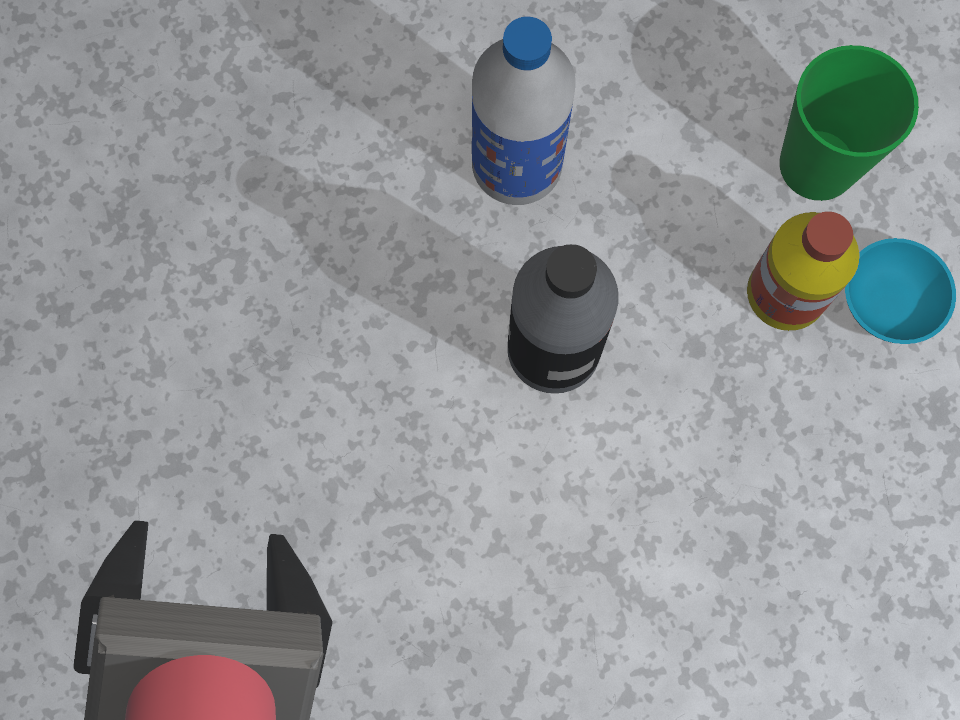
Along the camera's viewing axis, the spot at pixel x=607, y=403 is 95.6 centimeters out.
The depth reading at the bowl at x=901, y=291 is 97.6 centimeters.
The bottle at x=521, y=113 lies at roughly 86.1 centimeters from the camera.
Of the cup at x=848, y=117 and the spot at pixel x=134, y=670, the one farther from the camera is the cup at x=848, y=117.
